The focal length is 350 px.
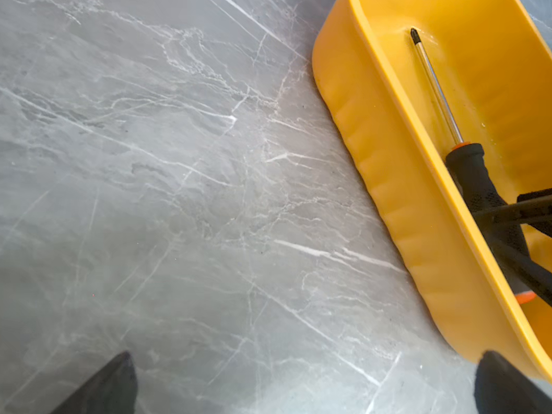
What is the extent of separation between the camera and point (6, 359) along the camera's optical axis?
138mm

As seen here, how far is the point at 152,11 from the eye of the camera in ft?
0.632

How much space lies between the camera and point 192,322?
162mm

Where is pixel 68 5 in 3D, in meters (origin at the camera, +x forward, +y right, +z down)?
(0.177, -0.101, -0.094)

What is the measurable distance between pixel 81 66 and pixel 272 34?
109 mm

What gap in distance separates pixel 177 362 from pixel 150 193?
0.227 feet

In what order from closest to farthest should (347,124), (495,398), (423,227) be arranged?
(495,398) < (423,227) < (347,124)

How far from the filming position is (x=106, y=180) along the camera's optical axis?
16.4cm

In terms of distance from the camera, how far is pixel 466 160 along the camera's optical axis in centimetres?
22.2

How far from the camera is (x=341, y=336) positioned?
0.604 feet

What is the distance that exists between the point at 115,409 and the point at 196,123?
127 millimetres

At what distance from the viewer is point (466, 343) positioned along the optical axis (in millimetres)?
180

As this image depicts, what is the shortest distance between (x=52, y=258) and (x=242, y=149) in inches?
3.67

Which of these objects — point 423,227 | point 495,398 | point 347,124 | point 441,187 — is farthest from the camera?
point 347,124

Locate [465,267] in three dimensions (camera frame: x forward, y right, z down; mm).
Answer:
(156, 88, 26)

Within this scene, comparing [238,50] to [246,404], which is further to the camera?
[238,50]

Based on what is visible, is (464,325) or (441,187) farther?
(464,325)

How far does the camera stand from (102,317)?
15.1 cm

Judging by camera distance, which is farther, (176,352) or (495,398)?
(176,352)

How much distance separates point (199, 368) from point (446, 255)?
4.77 inches

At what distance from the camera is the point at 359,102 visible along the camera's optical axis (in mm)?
178

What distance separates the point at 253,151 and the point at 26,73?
10.5 cm

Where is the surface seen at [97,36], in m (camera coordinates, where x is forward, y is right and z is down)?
(0.178, -0.087, -0.080)
